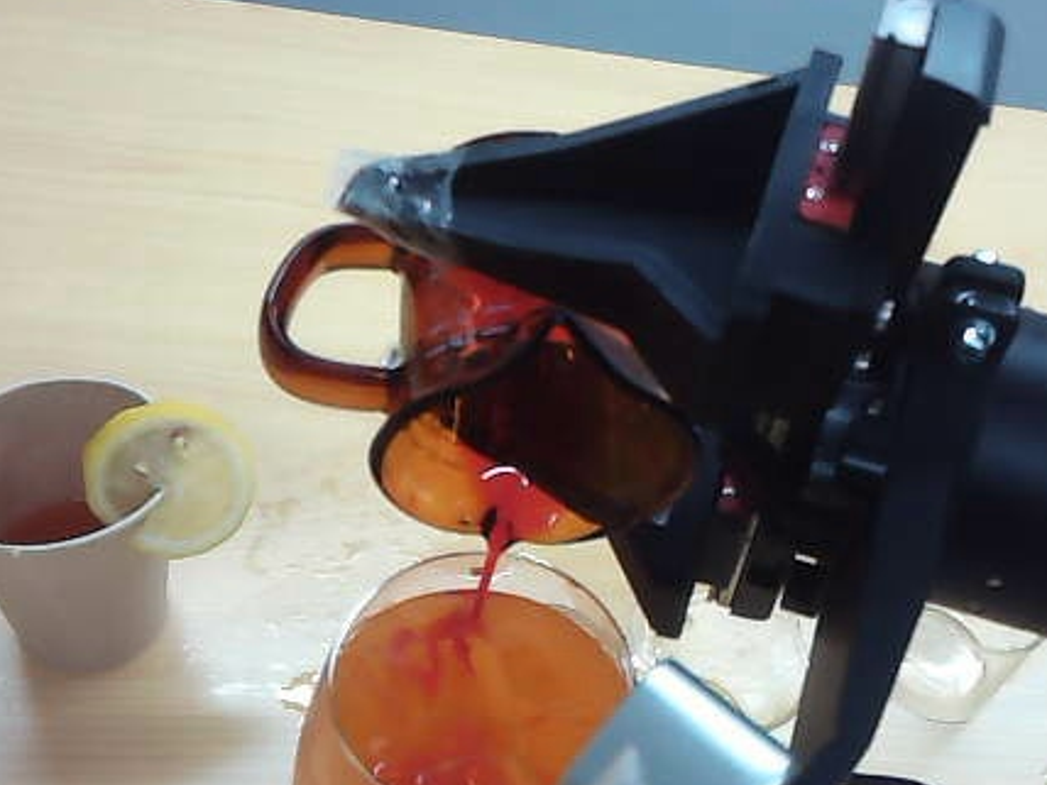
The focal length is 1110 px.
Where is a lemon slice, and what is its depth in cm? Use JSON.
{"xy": [177, 473], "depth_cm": 36.8}
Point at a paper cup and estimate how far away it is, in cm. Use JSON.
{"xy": [40, 519], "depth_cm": 41.5}
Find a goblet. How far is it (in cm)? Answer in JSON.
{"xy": [446, 712], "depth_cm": 23.8}
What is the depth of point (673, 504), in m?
0.223
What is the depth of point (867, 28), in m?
2.045
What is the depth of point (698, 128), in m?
0.187
